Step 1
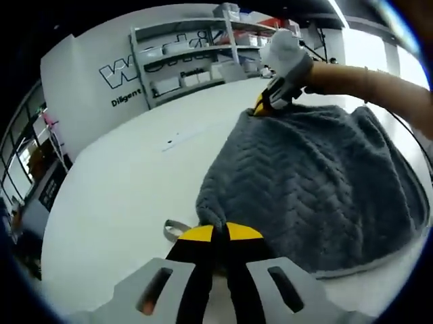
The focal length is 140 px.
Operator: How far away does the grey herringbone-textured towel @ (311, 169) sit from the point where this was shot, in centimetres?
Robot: 12.9
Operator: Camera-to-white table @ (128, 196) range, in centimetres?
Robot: 18.1
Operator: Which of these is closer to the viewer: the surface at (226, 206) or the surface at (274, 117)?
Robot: surface at (226, 206)
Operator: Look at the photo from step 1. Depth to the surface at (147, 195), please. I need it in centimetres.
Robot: 17.6
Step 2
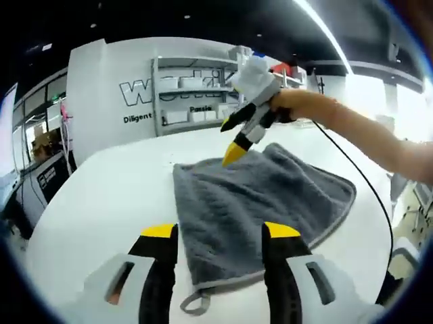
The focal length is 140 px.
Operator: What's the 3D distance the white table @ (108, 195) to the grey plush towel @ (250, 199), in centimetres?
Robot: 32.9
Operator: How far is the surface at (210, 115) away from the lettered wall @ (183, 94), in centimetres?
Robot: 69.9
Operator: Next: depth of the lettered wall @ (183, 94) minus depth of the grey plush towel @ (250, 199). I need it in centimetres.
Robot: 226.5
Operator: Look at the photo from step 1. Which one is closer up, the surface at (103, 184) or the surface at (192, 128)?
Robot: surface at (103, 184)
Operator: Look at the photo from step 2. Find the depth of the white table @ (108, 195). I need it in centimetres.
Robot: 26.7
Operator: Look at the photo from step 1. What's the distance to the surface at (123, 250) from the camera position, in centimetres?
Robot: 11.0
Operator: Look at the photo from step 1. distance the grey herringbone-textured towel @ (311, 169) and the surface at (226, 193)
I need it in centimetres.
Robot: 9.4
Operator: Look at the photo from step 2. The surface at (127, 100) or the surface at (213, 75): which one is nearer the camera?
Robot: surface at (127, 100)
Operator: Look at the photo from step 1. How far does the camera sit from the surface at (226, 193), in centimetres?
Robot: 13.7
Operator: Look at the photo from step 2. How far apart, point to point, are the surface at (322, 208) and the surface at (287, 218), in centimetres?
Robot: 6.5
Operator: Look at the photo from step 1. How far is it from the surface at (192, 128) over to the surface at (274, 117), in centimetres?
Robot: 18.4
